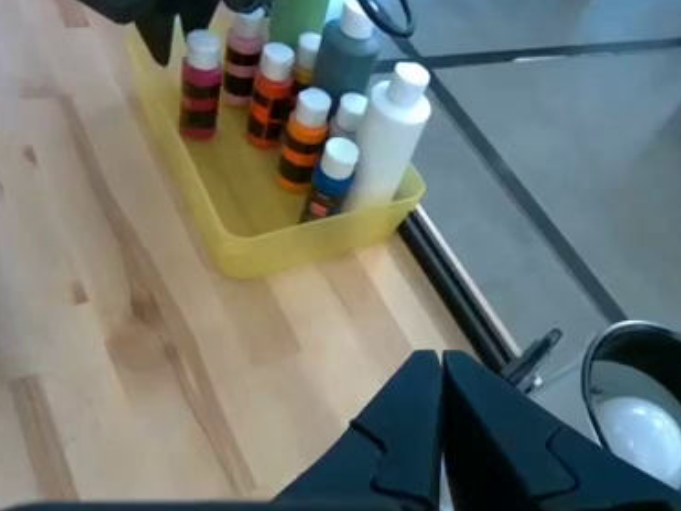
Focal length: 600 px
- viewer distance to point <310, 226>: 0.471 meters
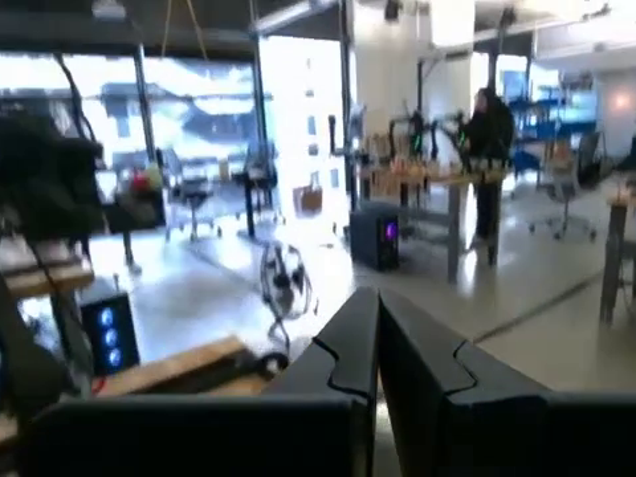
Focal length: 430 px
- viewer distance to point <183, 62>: 4.734 meters
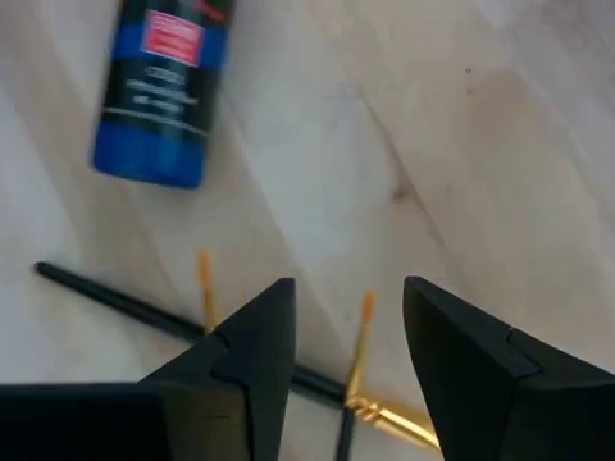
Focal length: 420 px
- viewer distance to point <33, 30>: 0.160 meters
